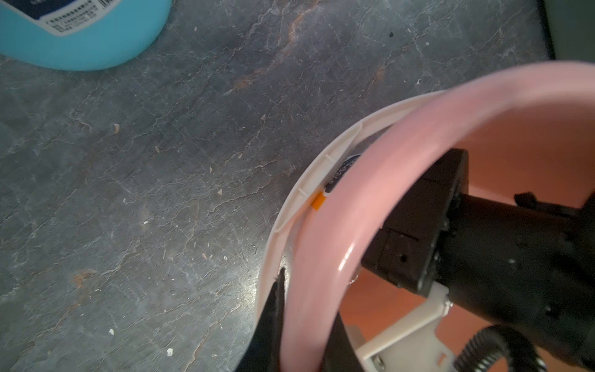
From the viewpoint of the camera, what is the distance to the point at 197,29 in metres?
0.212

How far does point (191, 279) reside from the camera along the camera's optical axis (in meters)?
0.221

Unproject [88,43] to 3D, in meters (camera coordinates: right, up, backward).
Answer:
(-0.152, 0.093, -0.149)

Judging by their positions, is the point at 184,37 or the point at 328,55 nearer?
the point at 184,37

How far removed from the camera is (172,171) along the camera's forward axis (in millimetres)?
213

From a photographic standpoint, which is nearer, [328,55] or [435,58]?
[328,55]

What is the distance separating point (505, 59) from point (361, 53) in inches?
8.65

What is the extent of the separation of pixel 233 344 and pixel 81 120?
26.3 centimetres

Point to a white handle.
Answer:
(290,222)

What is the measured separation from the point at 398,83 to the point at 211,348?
36.2 centimetres

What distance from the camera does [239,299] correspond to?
0.759 ft

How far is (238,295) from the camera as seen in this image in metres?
0.231

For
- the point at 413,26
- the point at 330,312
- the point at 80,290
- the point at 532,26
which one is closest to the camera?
the point at 330,312

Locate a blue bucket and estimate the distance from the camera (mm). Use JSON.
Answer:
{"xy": [80, 38], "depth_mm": 142}

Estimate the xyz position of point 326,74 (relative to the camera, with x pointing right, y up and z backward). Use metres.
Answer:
(0.031, 0.115, -0.240)

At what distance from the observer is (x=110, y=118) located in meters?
0.200

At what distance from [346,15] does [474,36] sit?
185 mm

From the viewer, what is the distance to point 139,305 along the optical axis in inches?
8.35

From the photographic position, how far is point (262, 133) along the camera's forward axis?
0.229m
